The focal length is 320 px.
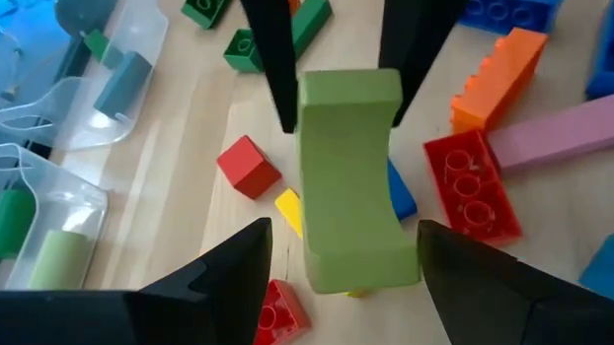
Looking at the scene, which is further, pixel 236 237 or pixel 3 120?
pixel 3 120

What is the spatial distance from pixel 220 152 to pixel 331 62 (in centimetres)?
12.2

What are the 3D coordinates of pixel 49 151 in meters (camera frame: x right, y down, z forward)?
(-0.301, -0.025, 0.371)

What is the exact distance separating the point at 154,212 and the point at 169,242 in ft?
0.118

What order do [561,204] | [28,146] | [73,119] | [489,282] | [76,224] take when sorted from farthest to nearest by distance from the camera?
1. [28,146]
2. [73,119]
3. [76,224]
4. [561,204]
5. [489,282]

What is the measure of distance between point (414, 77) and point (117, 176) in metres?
0.308

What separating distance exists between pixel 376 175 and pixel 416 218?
0.111 meters

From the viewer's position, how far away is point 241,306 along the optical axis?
73mm

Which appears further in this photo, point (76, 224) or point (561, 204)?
point (76, 224)

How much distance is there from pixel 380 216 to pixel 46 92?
46.3 cm

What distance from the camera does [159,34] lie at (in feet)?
1.244

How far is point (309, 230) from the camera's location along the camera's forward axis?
90mm

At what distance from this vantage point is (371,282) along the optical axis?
8.3 centimetres

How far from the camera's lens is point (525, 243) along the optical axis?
17.2 centimetres

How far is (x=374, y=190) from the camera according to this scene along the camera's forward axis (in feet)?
0.321

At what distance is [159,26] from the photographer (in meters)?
0.382

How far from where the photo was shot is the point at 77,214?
11.10 inches

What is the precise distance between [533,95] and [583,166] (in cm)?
5.3

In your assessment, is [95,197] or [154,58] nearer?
[95,197]

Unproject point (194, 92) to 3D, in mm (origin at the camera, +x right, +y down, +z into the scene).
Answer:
(-112, -80, 320)

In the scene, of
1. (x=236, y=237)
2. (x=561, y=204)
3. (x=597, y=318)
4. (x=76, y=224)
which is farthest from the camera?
(x=76, y=224)

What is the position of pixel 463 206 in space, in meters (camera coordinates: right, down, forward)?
(0.085, 0.018, 0.172)

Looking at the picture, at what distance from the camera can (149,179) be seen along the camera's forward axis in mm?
294
